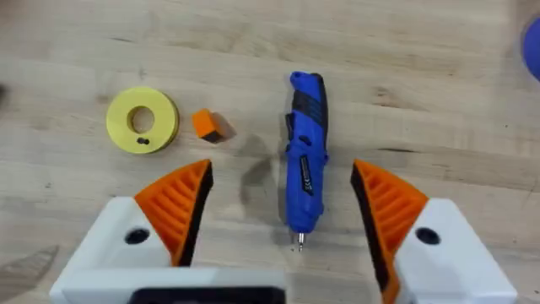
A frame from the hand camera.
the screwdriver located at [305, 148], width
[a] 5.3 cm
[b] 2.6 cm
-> a
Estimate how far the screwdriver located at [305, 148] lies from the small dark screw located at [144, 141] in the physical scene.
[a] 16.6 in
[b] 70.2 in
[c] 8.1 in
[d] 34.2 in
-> c
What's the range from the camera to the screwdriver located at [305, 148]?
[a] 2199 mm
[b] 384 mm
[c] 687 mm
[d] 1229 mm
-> b
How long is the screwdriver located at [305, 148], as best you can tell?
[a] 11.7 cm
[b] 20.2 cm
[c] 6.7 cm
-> b
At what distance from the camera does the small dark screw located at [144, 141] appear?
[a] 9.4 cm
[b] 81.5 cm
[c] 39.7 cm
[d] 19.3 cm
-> c
